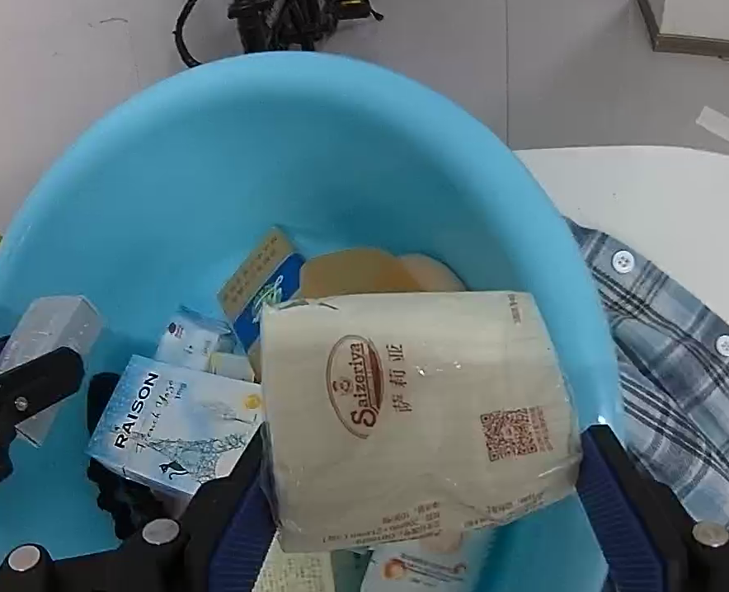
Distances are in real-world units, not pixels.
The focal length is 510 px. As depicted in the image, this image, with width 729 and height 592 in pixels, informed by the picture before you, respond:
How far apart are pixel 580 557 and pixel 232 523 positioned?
0.09 m

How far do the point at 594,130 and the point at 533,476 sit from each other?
1.25 meters

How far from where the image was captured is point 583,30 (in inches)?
50.39

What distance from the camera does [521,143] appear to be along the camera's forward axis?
1178 millimetres

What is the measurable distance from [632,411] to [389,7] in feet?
5.65

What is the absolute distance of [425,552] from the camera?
0.476 feet

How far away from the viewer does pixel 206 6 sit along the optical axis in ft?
4.07

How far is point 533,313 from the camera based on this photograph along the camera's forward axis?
128mm

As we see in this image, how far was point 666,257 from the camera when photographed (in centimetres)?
25.6

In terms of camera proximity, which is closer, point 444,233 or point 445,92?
point 444,233

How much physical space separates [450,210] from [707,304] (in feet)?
0.60

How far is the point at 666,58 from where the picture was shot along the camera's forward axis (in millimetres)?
1156

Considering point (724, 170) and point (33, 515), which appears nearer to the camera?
point (33, 515)

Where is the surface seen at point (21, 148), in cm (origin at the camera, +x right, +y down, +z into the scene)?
(-65.0, -27.1, 76.0)

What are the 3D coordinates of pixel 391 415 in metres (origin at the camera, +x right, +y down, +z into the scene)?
(0.006, 0.027, 0.111)

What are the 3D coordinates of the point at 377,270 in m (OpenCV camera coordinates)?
(0.005, -0.010, 0.200)

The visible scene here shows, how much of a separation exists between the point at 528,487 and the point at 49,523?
252 millimetres

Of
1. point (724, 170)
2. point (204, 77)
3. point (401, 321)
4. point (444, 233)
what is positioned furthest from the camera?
point (724, 170)

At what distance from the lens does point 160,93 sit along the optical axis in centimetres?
20.9

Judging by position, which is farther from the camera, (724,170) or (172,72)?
(172,72)

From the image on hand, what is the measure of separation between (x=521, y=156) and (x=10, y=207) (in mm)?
874

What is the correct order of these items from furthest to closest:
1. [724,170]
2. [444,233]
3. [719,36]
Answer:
[719,36], [724,170], [444,233]

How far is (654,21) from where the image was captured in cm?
114.8
